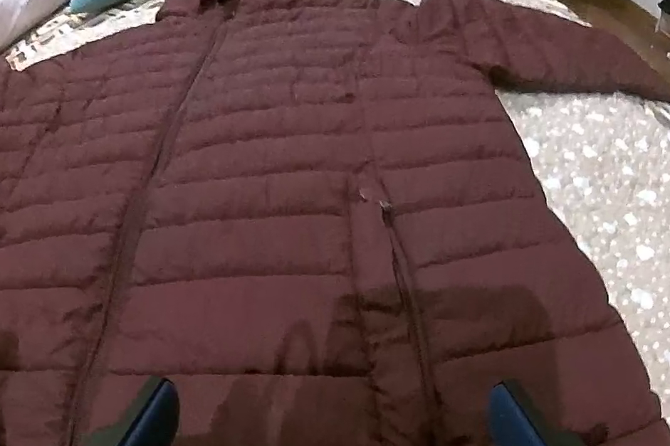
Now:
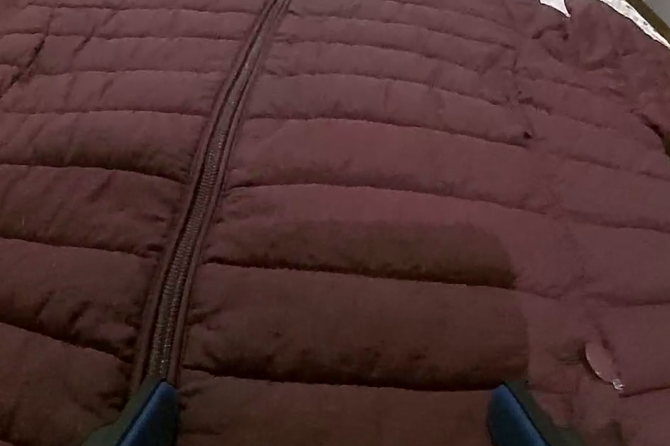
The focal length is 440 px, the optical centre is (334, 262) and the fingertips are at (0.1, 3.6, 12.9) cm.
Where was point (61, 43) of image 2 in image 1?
[72, 105]
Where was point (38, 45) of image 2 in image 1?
[57, 109]
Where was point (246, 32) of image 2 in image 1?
[186, 80]
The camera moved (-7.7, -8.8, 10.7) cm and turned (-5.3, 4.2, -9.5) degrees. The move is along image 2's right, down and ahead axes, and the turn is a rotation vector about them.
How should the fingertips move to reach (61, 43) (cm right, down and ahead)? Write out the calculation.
Match in image 1: (72, 105)
Lens distortion: too large to triangulate
Estimated depth ≈ 20.7 cm
Right of the camera ≈ -16.8 cm
Down from the camera ≈ -13.5 cm
Offset = (right, down, depth) - fingertips = (-16.8, -13.5, 20.7) - (0.1, 3.6, 12.9) = (-16.9, -17.1, 7.8) cm
Would the fingertips close on that exact spot? no
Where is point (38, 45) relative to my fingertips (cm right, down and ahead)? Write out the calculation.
Match in image 1: (57, 109)
Lens distortion: too large to triangulate
Estimated depth ≈ 20.2 cm
Right of the camera ≈ -18.4 cm
Down from the camera ≈ -13.5 cm
Offset = (right, down, depth) - fingertips = (-18.4, -13.5, 20.2) - (0.1, 3.6, 12.9) = (-18.5, -17.1, 7.3) cm
Would the fingertips close on that exact spot? no
